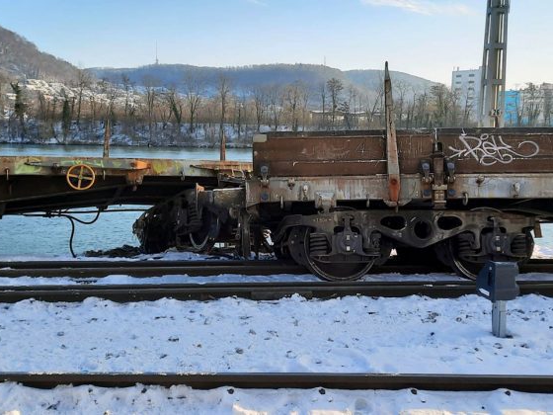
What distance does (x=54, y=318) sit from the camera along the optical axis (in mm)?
6489

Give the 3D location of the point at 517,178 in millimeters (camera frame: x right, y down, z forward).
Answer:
(3191, -385, 7826)

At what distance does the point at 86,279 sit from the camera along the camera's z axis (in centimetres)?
847

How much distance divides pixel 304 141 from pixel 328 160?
1.33 ft

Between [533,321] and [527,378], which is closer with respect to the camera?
[527,378]

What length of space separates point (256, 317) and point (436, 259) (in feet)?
12.4

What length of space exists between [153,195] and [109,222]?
1287 cm

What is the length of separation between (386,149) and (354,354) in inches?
133

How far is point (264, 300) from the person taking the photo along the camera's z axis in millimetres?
7180

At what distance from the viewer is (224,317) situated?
6490mm

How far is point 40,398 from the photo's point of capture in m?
4.41

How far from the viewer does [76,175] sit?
10.3 meters

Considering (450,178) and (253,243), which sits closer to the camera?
(450,178)

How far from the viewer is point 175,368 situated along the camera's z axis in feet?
16.5

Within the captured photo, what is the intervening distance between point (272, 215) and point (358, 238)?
1508 millimetres

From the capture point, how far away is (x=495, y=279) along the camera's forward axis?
5.75 m

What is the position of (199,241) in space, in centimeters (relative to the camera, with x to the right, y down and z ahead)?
(-142, 63, 1113)

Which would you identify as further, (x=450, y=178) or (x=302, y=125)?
(x=302, y=125)

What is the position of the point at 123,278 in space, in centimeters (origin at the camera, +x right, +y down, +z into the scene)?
(-213, 99, 838)

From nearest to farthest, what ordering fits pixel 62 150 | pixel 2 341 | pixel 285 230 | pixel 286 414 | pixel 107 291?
pixel 286 414 → pixel 2 341 → pixel 107 291 → pixel 285 230 → pixel 62 150

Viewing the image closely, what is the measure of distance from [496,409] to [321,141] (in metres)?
4.48

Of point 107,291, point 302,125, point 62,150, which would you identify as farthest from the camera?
point 302,125

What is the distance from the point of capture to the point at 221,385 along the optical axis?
181 inches
